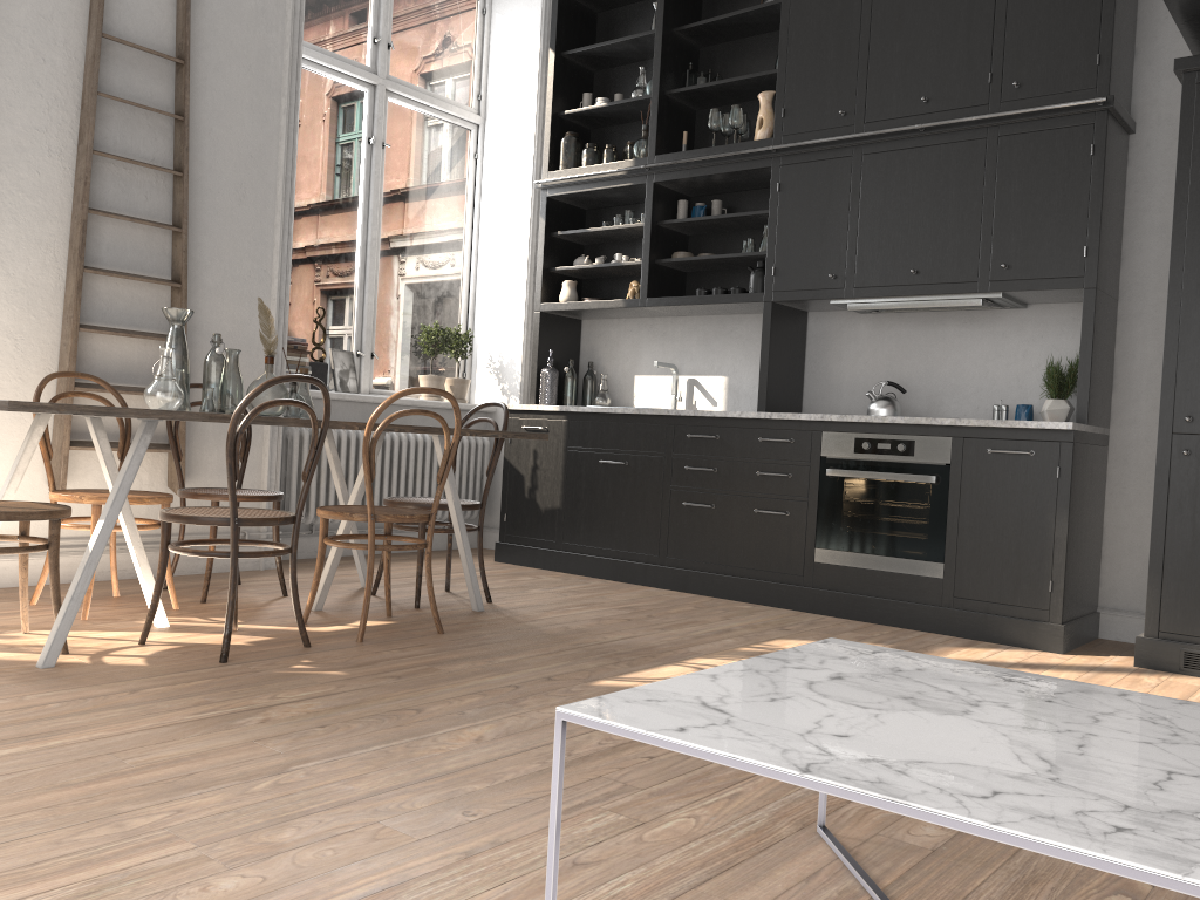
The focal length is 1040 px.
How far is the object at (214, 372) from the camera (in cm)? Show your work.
Edges: (217, 333), (210, 412)
Actual size ≈ 30.0 cm
Size in the image = √((217 − 210)² + (412 − 333)²) = 79 px
Depth = focal length × actual size / size in the image = 1040 × 30.0 / 79 = 394.9 cm
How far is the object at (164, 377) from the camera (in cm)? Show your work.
Edges: (162, 346), (164, 410)
Actual size ≈ 22.0 cm
Size in the image = √((164 − 162)² + (410 − 346)²) = 64 px
Depth = focal length × actual size / size in the image = 1040 × 22.0 / 64 = 357.5 cm
